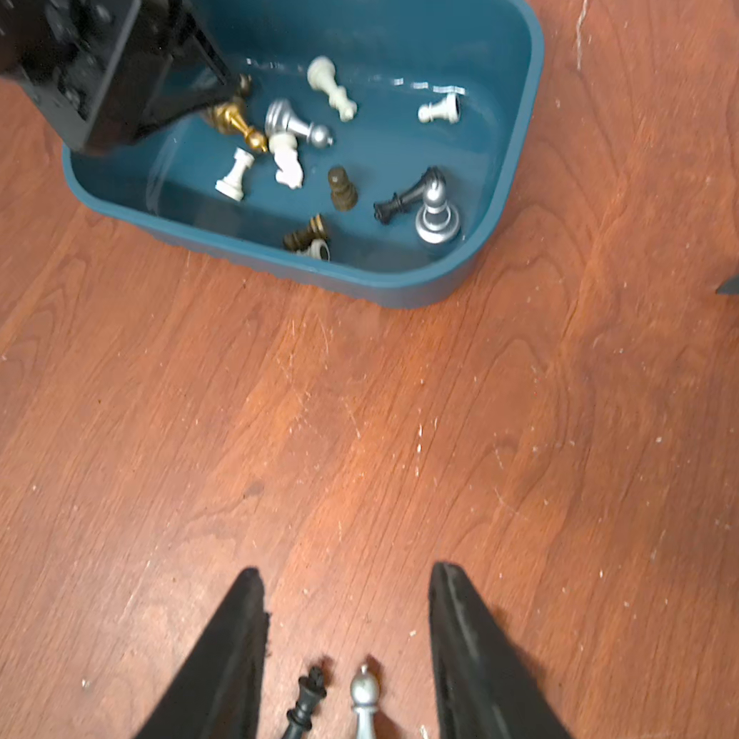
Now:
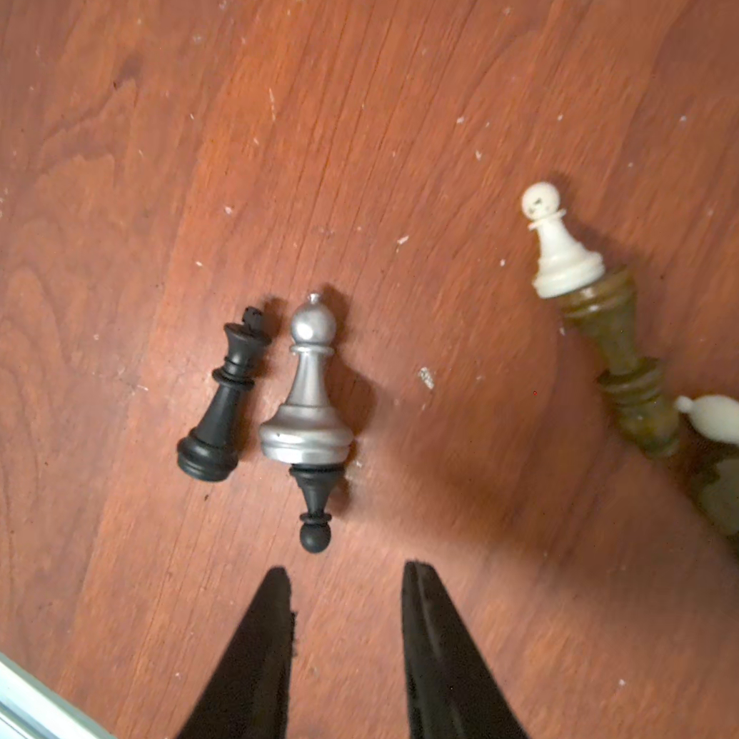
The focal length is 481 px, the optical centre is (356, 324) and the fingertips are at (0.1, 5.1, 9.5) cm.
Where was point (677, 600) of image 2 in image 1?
out of view
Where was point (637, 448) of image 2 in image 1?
out of view
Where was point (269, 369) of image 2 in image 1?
[322, 711]
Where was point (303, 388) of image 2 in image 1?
out of view
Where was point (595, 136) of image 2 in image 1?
[519, 590]
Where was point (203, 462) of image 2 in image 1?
out of view
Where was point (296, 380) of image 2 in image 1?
[356, 735]
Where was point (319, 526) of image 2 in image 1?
out of view
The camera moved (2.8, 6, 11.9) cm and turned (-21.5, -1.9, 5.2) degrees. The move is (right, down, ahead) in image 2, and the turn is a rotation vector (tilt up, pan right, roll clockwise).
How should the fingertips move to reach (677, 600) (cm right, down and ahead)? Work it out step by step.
Match in image 1: out of view, so can't triangulate
Depth by eye ≈ 12.0 cm
Right of the camera ≈ 8.1 cm
Down from the camera ≈ 6.4 cm
From the fingertips = (right, down, depth) - fingertips = (8.1, 6.4, 12.0) - (0.1, 5.1, 9.5) = (8.0, 1.3, 2.5) cm
Between the fingers? no
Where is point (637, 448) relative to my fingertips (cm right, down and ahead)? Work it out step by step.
Match in image 1: out of view, so can't triangulate
Depth by eye ≈ 11.9 cm
Right of the camera ≈ 7.0 cm
Down from the camera ≈ 2.9 cm
From the fingertips = (right, down, depth) - fingertips = (7.0, 2.9, 11.9) - (0.1, 5.1, 9.5) = (6.9, -2.2, 2.4) cm
Between the fingers? no
